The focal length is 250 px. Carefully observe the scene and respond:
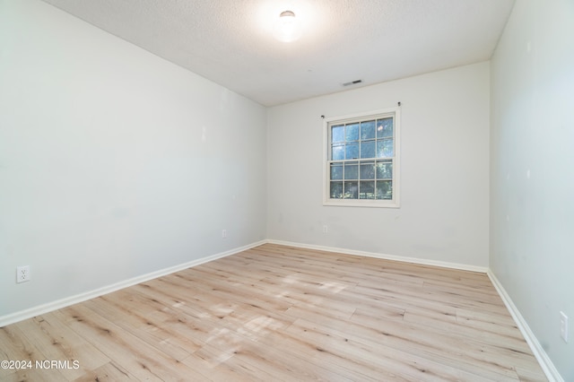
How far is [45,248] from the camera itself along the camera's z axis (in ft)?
6.91

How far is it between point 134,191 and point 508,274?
3.78m

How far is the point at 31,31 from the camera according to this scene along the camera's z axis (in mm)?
2039

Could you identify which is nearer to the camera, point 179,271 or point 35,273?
point 35,273

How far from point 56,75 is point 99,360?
2322mm

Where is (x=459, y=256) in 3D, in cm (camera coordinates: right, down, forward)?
(225, 86, 322)

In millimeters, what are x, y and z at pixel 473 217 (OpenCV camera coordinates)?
(2368, 337, 3150)

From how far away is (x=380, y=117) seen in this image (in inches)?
150

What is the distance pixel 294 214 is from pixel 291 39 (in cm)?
287

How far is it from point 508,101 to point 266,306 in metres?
2.87

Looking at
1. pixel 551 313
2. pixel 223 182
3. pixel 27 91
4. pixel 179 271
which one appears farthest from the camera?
pixel 223 182

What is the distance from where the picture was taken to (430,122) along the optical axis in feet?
11.2

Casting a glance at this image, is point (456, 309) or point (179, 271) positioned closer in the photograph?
point (456, 309)

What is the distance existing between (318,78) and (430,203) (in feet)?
7.75

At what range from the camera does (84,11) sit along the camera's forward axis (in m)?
2.22

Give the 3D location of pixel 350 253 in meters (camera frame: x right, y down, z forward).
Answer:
(1.01, 1.00, 3.96)

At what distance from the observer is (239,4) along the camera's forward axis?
84.4 inches

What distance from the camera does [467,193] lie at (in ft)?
10.4

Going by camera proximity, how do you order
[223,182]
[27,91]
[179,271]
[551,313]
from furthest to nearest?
[223,182] → [179,271] → [27,91] → [551,313]

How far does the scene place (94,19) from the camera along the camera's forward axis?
7.63 ft

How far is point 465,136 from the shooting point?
3.20 metres

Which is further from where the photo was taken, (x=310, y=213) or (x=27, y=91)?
(x=310, y=213)

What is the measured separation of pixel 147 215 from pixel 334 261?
252 cm
